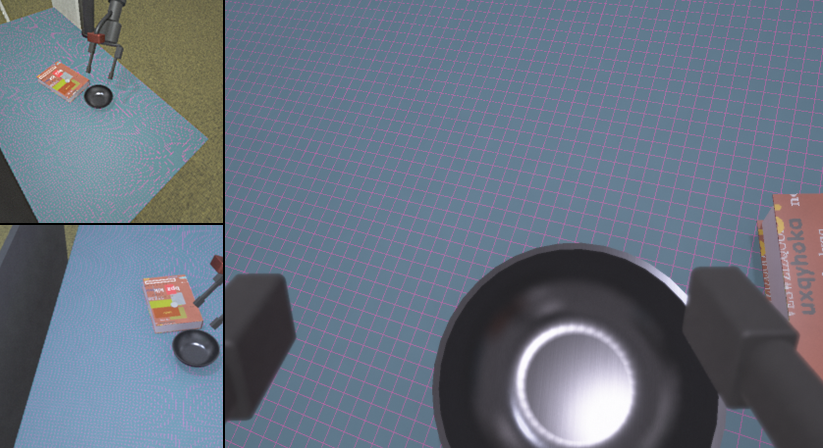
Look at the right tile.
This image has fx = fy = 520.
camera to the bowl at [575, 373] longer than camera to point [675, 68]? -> No.
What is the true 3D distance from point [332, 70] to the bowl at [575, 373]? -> I'd say 25.7 centimetres.
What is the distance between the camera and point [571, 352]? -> Around 25.1 centimetres.
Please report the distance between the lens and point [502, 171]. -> Estimated at 29.9 centimetres.
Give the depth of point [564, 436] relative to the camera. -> The depth is 23.8 centimetres.
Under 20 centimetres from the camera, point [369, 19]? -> No.
